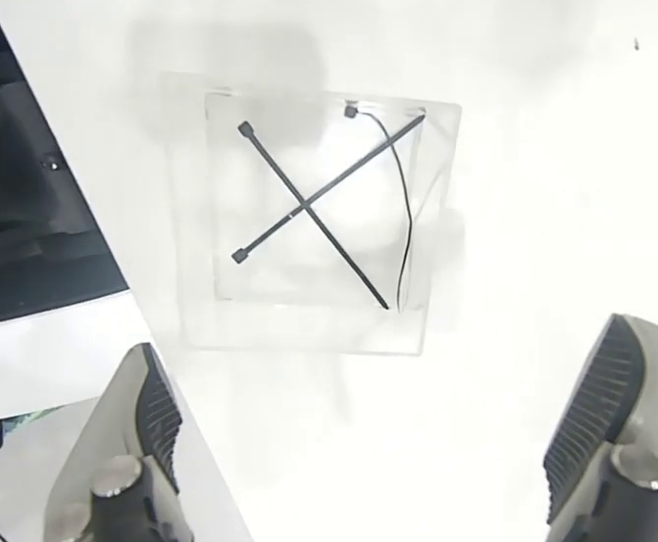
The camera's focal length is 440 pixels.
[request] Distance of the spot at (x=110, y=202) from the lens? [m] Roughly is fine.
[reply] 0.19 m
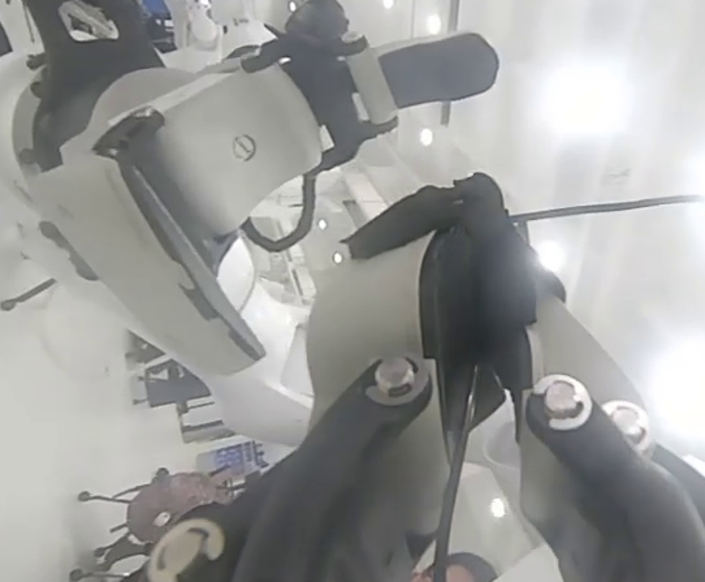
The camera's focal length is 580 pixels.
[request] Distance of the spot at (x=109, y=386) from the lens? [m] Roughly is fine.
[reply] 4.43 m
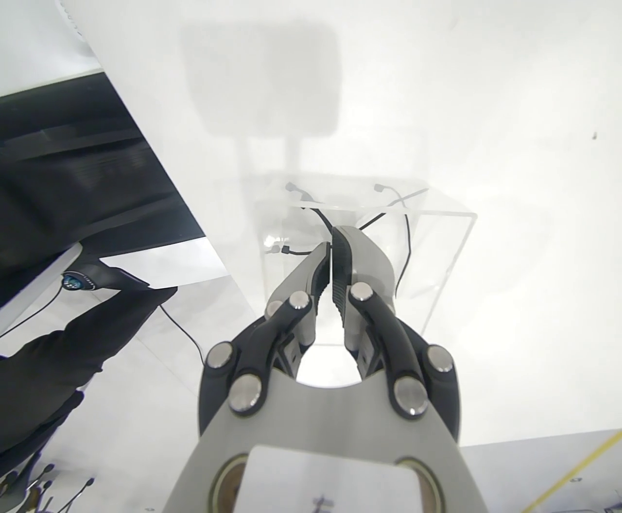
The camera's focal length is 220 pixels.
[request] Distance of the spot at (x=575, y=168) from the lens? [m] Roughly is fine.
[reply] 0.12 m
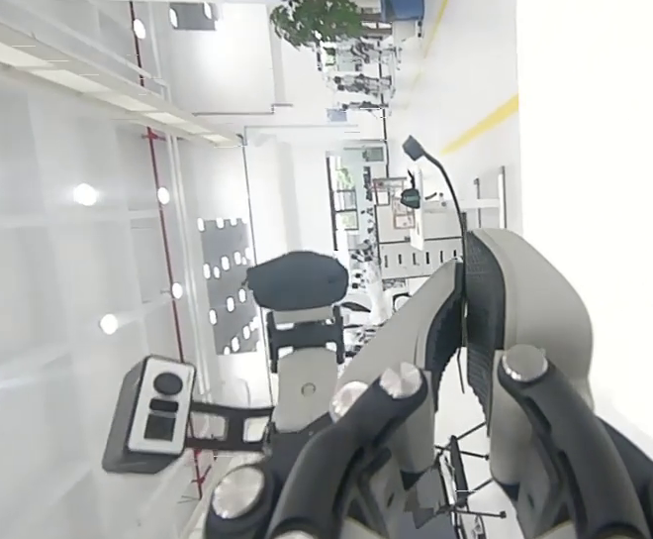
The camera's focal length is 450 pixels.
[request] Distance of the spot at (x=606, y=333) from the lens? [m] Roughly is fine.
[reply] 0.43 m
